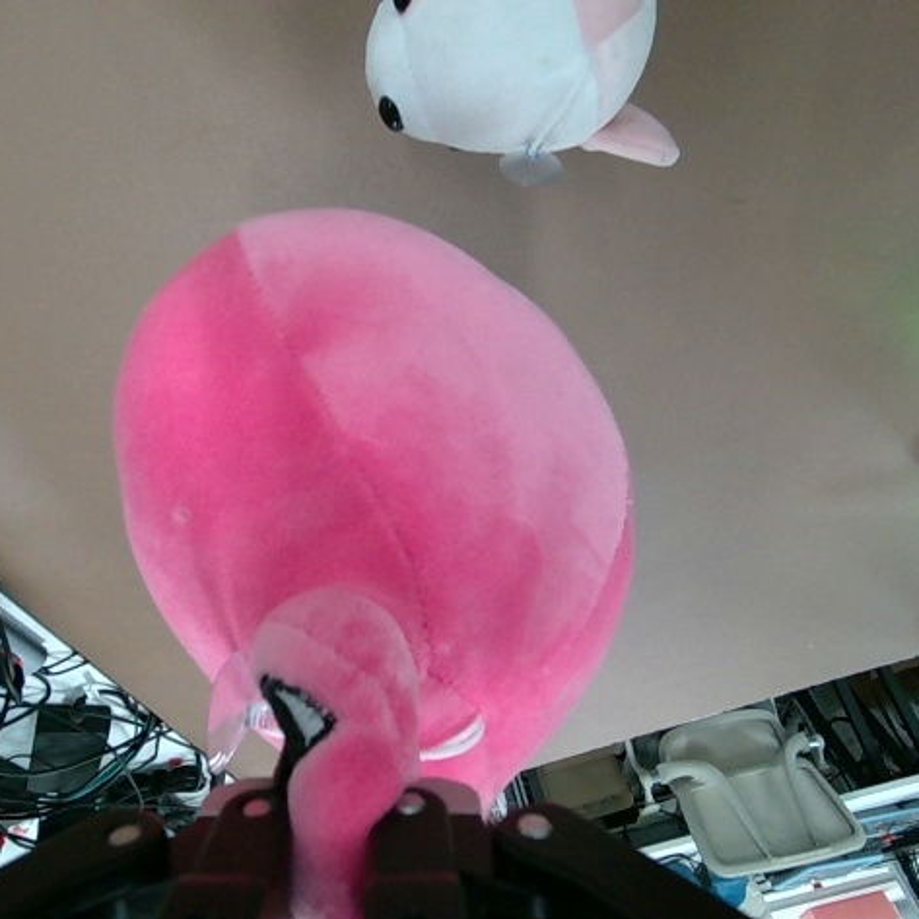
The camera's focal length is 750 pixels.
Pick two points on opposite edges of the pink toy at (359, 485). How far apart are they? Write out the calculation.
Physical span: about 14.1 cm
Edges: (226, 236), (514, 775)
Span in pixels = sqrt((514 - 226)^2 + (775 - 236)^2) = 611 px
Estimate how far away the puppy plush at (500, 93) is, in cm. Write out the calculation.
Physical span: about 10.1 cm
Edges: (372, 93), (630, 93)
Span in pixels = 630 - 372 = 258 px
Distance from the camera = focal length * physical span / span in pixels = 750 * 10.1 / 258 = 29.4 cm
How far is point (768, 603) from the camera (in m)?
1.008
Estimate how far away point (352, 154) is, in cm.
44.9
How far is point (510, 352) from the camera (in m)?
0.177
